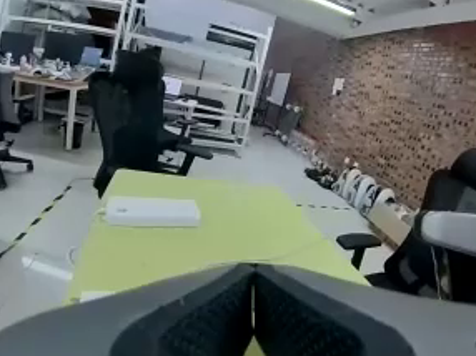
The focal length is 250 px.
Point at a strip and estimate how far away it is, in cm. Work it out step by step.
Position in the image: (153, 212)
Edges: (105, 210), (200, 213)
Span in pixels = √((200 - 105)² + (213 - 210)²) = 95 px
Actual span ≈ 22.0 cm
Depth = focal length · actual span / span in pixels = 250 · 22.0 / 95 = 57.9 cm
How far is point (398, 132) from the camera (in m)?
2.815
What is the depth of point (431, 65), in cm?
243.3
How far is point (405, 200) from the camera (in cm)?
252.3
